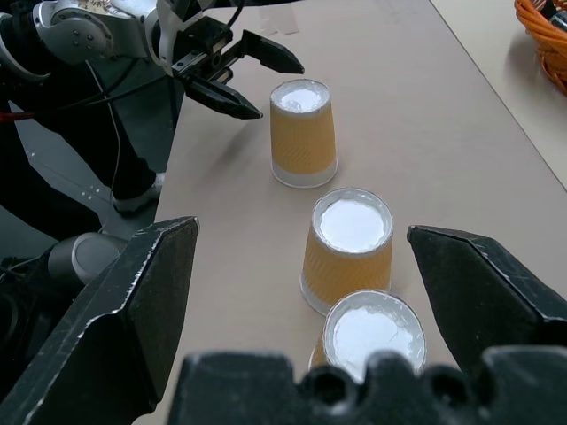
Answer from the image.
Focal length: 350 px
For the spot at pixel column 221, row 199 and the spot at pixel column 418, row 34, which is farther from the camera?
The spot at pixel column 418, row 34
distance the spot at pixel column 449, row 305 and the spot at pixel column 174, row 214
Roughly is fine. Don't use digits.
Two hundred ninety-three millimetres
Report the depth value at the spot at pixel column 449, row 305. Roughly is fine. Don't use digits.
Eighty-three millimetres
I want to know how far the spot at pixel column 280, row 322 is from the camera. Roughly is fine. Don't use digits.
Two hundred sixty-nine millimetres
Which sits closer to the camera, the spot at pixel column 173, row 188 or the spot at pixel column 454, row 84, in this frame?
The spot at pixel column 173, row 188
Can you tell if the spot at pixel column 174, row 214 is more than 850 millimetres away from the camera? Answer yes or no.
No
